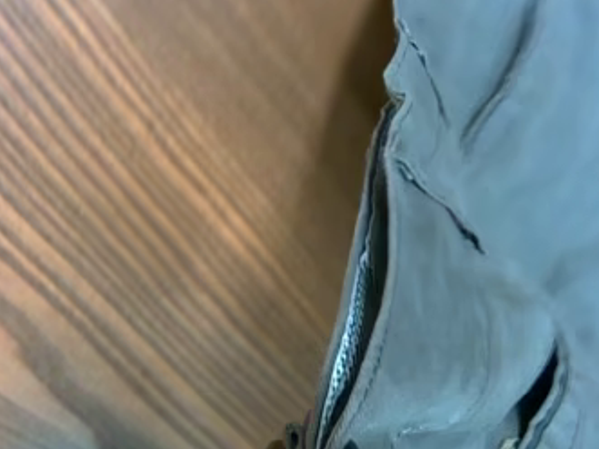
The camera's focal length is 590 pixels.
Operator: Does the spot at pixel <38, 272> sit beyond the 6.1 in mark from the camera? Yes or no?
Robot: yes
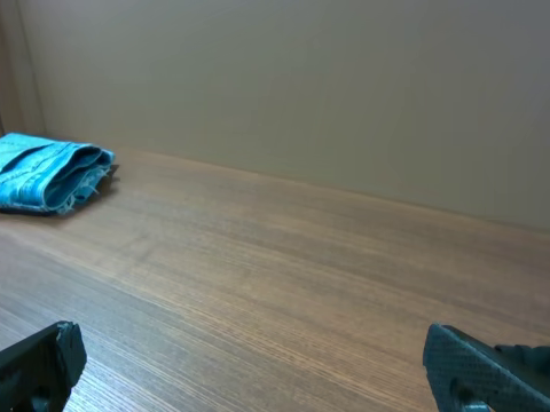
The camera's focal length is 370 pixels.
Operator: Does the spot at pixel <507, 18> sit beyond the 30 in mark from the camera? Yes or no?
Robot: no
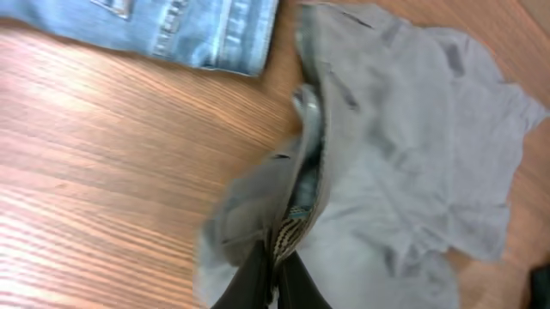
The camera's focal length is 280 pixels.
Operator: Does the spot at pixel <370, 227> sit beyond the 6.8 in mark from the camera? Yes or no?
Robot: yes
